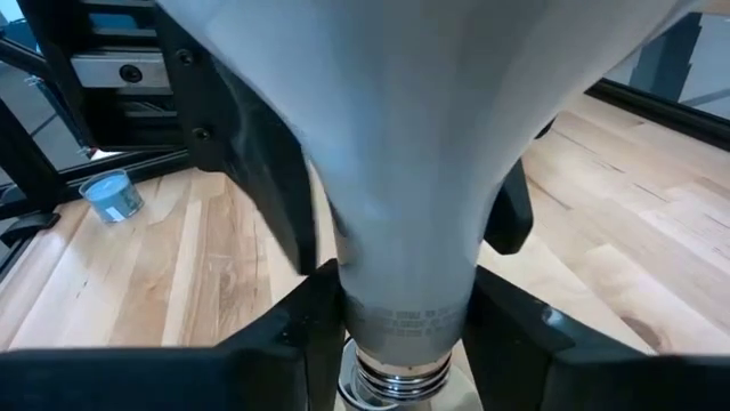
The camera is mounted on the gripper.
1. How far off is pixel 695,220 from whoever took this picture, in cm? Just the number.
29.4
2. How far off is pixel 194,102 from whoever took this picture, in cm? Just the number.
11.3
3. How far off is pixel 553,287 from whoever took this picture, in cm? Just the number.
26.5
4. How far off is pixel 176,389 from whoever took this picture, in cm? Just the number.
3.5
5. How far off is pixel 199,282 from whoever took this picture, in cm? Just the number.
32.9
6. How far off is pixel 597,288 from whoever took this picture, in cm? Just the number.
25.9
